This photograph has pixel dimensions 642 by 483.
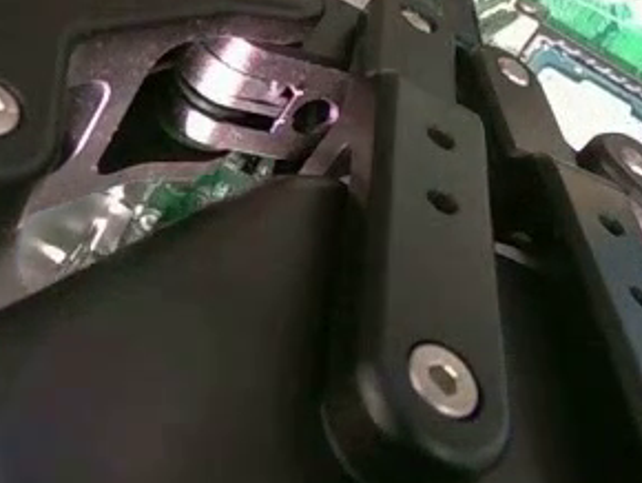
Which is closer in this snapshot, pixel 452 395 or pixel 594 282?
pixel 452 395

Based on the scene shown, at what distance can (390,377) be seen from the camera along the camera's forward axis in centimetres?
6.8

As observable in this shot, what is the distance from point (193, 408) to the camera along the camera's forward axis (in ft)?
0.222

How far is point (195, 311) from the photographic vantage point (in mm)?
74

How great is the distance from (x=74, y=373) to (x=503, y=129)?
7.3 cm

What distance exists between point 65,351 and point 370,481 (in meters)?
0.025

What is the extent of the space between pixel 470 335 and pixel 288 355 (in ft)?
0.051

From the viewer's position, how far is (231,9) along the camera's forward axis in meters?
0.105

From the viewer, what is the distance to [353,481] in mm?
69

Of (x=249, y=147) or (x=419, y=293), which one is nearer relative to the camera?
(x=419, y=293)

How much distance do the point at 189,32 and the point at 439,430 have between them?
57mm

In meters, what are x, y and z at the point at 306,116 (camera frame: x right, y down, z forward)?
(-0.002, -0.018, 0.124)

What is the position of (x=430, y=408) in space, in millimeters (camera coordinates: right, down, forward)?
(8, 12, 68)

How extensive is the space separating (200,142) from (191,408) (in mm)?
56

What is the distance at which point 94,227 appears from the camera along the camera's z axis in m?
0.282

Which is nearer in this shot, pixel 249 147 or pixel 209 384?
pixel 209 384

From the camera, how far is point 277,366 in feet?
0.242

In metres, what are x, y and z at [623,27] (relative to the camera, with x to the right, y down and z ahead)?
(0.071, -0.050, 0.201)

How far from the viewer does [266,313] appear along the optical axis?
7.8 cm

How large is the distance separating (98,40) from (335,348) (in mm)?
41

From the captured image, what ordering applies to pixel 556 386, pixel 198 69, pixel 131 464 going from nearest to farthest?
pixel 131 464, pixel 556 386, pixel 198 69

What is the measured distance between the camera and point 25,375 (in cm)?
6.3

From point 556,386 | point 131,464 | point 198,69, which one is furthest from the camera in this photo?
point 198,69
